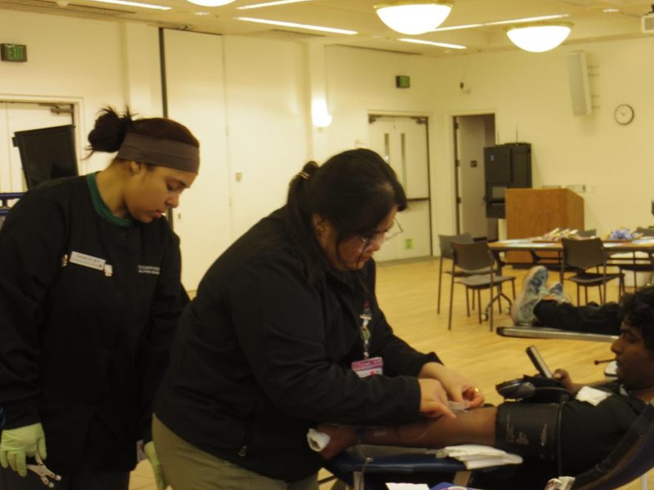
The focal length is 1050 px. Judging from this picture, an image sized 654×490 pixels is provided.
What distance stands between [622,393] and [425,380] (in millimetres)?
787

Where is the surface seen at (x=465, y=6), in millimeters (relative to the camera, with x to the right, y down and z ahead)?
(1645, -2841, 12360)

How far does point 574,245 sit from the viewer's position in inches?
363

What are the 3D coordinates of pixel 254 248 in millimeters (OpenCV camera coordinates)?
(-152, 8, 2215)

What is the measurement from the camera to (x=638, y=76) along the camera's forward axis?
14.6m

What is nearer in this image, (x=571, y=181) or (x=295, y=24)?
(x=295, y=24)

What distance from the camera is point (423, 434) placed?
2481 mm

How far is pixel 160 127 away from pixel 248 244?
490 millimetres

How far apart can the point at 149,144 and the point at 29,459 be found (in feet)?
2.65

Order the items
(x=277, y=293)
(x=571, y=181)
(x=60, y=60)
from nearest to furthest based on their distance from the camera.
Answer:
(x=277, y=293), (x=60, y=60), (x=571, y=181)

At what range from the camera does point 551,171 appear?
1560 centimetres

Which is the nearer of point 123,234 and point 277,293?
point 277,293

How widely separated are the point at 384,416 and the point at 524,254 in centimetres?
1175

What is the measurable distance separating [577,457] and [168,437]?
0.96 metres

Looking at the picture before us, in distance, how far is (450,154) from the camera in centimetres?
1659

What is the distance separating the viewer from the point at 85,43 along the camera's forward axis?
37.5 feet

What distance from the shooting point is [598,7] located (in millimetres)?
11637

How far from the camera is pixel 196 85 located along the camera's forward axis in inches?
500

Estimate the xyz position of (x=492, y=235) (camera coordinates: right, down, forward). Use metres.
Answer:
(2.66, -0.15, 16.70)

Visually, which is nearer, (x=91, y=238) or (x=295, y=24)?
(x=91, y=238)

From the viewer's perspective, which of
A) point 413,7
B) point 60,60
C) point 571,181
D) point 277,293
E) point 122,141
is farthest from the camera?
point 571,181

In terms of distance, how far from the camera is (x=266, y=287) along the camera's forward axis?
215 centimetres

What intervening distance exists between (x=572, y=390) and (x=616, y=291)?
852cm
